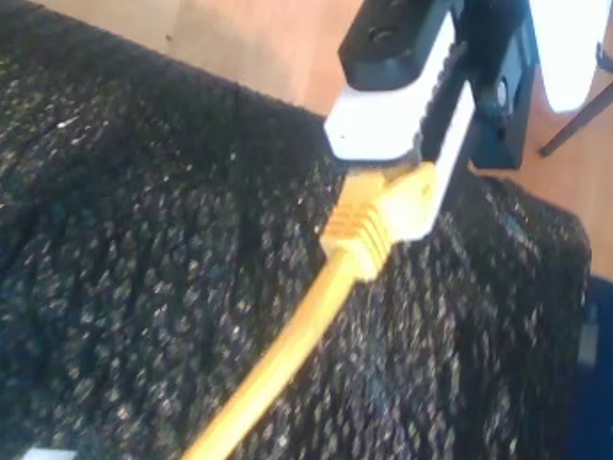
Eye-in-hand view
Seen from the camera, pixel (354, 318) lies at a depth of 548mm.
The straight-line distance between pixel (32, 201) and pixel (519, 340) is 264mm.
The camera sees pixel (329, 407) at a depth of 529mm.
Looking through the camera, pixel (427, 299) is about 568mm away.
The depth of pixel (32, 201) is 495mm.
